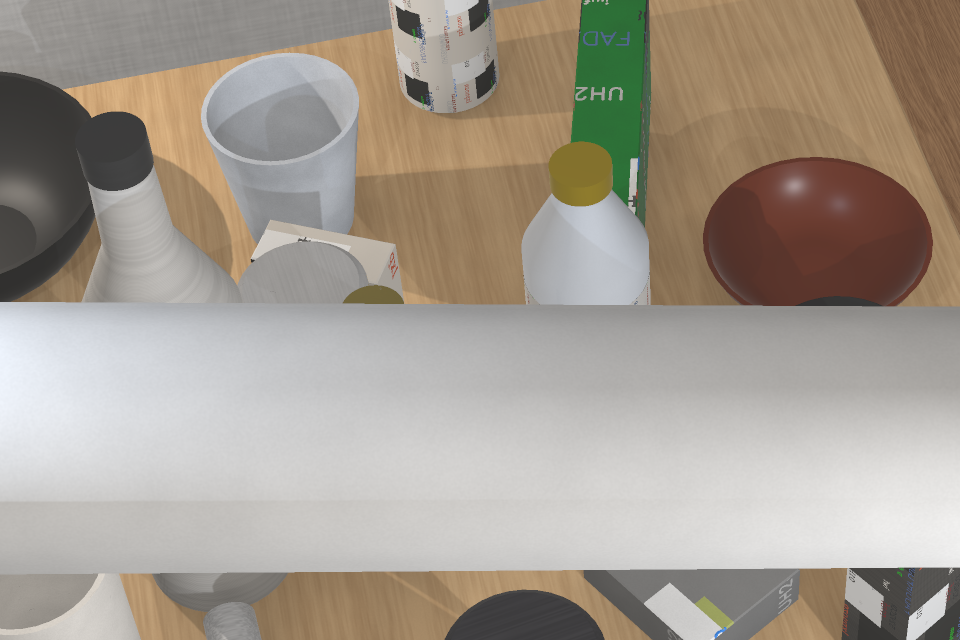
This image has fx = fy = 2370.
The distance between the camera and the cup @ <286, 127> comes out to 1.35 m.
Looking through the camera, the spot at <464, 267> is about 1.33 m away.
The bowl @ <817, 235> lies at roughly 1.32 m from the camera.
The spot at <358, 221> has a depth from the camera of 1.35 m.
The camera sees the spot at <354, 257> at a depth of 1.18 m.
